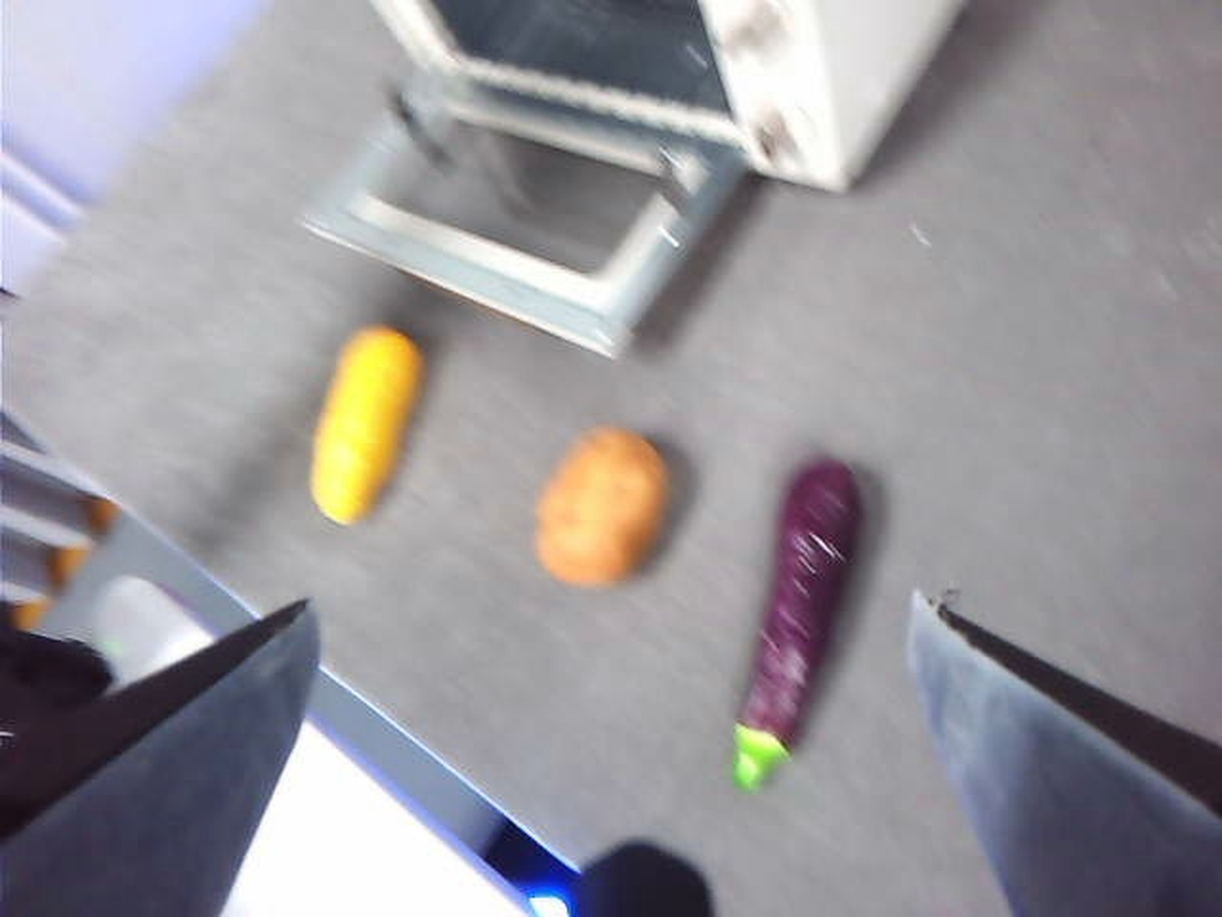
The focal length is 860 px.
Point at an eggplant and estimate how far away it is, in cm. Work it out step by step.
Location: (802, 591)
Endpoints: (761, 617), (834, 633)
Size in the image = √((834 − 761)² + (633 − 617)²) = 75 px
Physical size ≈ 3.6 cm
Distance = focal length × physical size / size in the image = 860 × 3.6 / 75 = 41.3 cm
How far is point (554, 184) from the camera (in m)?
0.63
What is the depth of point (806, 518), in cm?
43.5
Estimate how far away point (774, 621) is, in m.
0.43
